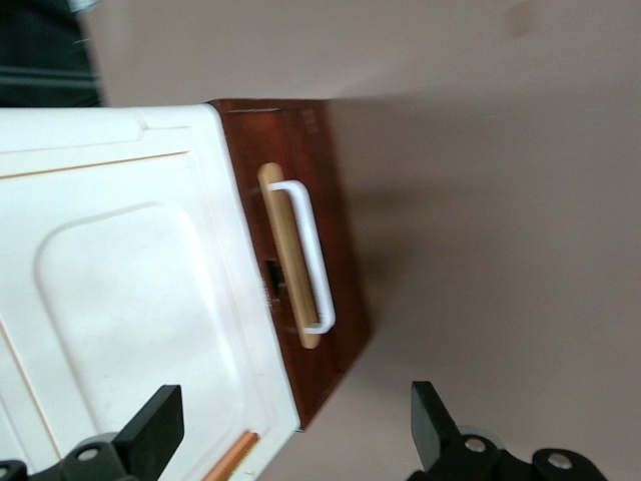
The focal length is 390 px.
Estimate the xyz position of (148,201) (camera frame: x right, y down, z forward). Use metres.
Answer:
(-0.126, -0.032, 0.280)

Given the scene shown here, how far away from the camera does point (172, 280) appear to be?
295mm

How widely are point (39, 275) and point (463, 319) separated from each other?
1.519ft

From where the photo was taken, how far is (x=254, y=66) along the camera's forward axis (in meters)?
0.54

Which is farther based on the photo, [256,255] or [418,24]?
[418,24]

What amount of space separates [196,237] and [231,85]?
34.3 centimetres

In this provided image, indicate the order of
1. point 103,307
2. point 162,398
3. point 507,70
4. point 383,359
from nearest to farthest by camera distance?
point 162,398 < point 103,307 < point 507,70 < point 383,359

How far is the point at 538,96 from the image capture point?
39.4 centimetres

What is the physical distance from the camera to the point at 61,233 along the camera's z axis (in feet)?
0.76

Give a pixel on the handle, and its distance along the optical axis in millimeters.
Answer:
(307, 257), 426 millimeters

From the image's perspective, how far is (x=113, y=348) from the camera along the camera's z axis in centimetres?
25.5

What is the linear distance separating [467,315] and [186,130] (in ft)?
1.32

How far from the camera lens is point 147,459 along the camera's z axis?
118 mm

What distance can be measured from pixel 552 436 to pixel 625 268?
0.822ft

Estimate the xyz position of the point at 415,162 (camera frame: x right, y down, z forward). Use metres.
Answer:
(0.112, -0.102, 0.477)

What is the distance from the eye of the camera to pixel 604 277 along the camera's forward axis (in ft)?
1.37

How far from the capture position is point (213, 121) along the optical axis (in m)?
0.34

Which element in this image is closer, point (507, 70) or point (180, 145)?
point (180, 145)
